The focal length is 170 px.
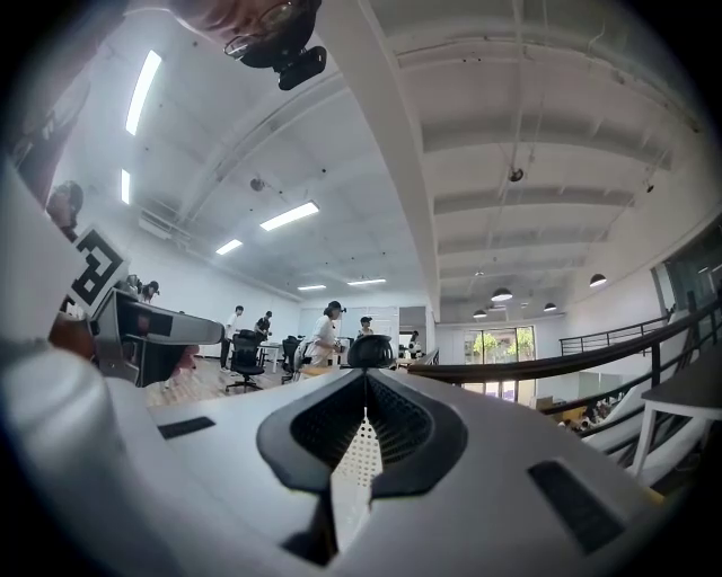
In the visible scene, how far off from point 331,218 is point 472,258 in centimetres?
432.9

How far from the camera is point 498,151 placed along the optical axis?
1.841 meters

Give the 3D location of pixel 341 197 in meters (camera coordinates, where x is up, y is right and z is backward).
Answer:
(1.770, -0.454, -3.148)

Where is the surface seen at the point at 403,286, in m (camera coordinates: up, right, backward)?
(-0.011, 1.388, -5.922)

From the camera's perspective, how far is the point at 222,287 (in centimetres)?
464.2

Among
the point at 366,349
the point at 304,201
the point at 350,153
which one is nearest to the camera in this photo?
the point at 366,349

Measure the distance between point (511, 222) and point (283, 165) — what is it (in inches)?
197.37

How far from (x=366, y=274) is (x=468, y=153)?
512.6 centimetres

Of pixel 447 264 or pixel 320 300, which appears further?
pixel 320 300

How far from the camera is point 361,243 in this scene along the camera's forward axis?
473.4cm

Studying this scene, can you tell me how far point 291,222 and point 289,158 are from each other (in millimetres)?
1803

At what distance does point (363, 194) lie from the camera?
3056mm

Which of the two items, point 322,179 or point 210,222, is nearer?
point 322,179

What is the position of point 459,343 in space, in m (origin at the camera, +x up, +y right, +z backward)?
(-2.056, 3.460, -5.528)

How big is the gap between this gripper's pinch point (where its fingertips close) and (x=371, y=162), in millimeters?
3078

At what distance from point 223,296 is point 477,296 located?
29.783ft

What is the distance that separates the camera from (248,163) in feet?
7.328

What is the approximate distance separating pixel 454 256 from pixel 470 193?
2.123 m

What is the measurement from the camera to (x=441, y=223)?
3697 millimetres

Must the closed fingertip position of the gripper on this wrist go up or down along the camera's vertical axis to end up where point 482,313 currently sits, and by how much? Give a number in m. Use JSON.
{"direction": "down", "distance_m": 0.945}

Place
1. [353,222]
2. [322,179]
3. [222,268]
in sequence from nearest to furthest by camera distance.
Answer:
[322,179]
[353,222]
[222,268]

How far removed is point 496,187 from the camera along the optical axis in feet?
8.299

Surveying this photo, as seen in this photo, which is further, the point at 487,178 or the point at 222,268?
the point at 222,268

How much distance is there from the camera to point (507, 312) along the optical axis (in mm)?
5299

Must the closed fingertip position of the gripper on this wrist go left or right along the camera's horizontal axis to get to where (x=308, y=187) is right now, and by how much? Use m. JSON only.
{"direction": "left", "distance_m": 1.047}

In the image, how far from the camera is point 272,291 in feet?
19.925

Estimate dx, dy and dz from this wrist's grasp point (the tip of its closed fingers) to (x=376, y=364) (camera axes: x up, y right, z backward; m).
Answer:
(-0.347, 0.069, -0.716)
